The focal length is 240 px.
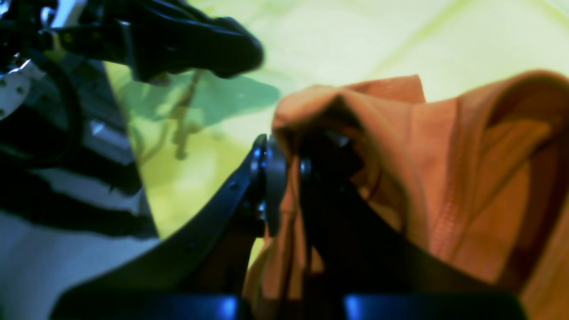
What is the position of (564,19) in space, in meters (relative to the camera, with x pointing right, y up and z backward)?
(0.229, 0.116, -0.193)

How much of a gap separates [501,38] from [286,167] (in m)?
0.234

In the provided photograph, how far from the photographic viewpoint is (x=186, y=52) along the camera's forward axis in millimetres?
181

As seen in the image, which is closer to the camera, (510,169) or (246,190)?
(246,190)

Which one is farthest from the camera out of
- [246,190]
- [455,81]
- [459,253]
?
[455,81]

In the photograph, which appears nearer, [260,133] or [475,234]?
[475,234]

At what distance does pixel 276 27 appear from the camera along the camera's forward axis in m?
0.273

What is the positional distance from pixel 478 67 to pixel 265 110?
183 millimetres

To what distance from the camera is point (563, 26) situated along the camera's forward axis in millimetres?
191

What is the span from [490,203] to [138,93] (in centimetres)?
34.9

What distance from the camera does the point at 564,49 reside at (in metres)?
0.185

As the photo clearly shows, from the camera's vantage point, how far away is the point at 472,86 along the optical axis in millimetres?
193

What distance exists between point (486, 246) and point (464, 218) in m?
0.021

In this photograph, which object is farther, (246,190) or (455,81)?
(455,81)

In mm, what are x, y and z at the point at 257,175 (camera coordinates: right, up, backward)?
(-10, -6, -91)

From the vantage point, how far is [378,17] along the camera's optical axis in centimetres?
24.2

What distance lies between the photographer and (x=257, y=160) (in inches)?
3.81

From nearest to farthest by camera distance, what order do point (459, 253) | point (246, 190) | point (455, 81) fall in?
1. point (246, 190)
2. point (459, 253)
3. point (455, 81)

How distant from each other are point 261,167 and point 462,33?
0.762ft

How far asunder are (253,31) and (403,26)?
15.9 centimetres

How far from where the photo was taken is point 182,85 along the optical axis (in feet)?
0.901

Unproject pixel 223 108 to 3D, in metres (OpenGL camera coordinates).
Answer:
(-0.062, 0.053, -0.248)

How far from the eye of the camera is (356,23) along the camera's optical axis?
0.246 m
